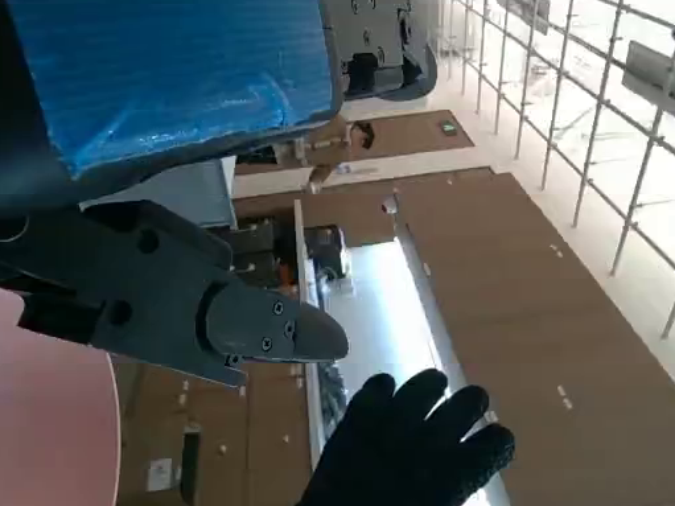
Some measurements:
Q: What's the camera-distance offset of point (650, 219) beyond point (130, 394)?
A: 0.81 m
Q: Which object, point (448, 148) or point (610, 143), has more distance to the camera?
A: Point (448, 148)
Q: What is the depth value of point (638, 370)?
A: 2.22 m
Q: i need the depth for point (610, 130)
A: 3.35 m
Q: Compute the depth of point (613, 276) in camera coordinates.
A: 2.98 m
